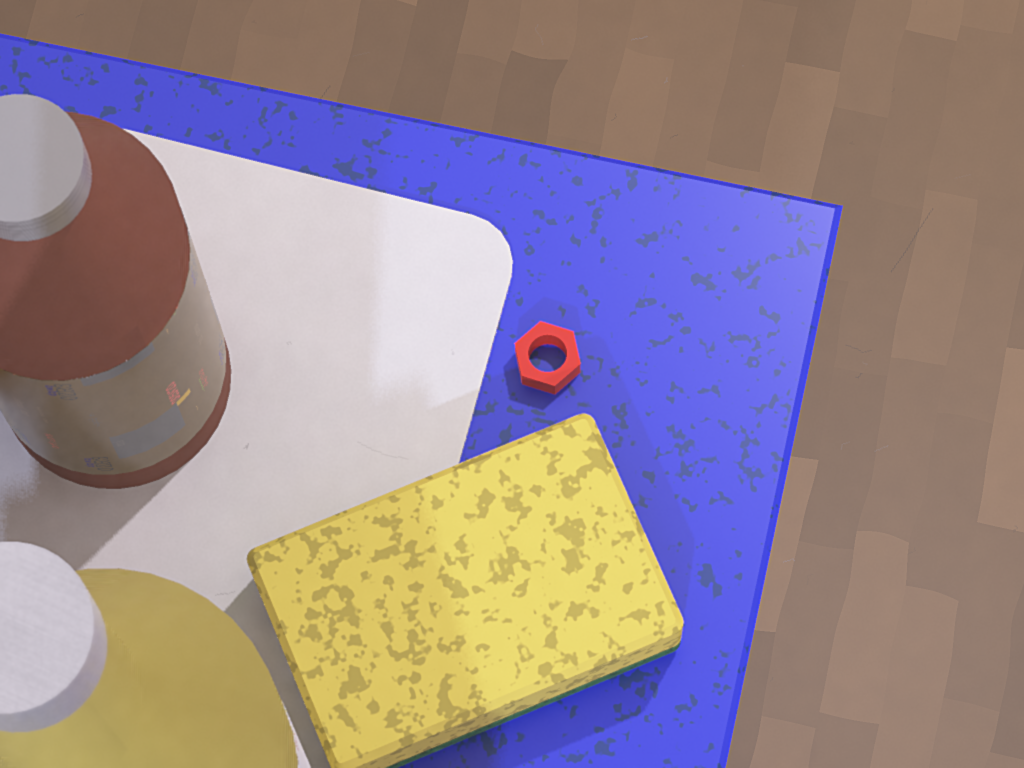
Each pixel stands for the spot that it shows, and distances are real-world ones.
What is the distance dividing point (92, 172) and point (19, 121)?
0.082 ft

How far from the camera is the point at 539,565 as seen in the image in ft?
2.802

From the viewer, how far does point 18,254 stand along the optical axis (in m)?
0.753

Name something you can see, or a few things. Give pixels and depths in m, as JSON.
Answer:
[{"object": "nut", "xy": [538, 339], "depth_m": 0.894}]

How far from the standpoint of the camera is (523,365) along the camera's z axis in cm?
89.0

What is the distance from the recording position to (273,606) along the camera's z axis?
85.2cm

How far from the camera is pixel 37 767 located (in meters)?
0.613

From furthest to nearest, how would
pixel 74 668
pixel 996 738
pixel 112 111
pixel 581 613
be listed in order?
pixel 996 738, pixel 112 111, pixel 581 613, pixel 74 668

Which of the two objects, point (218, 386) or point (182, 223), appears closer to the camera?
point (182, 223)

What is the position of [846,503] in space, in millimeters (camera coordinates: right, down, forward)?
(164, 59, 1640)

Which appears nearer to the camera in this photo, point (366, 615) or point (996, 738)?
point (366, 615)

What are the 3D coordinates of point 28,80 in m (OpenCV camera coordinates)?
(-0.134, -0.084, 0.925)

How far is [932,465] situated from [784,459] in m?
0.766

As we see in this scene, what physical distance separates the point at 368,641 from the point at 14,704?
28.7 centimetres

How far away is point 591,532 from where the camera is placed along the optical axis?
856mm

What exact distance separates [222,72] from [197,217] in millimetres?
812

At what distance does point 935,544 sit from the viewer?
5.359 feet

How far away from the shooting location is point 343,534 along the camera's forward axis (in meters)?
0.857
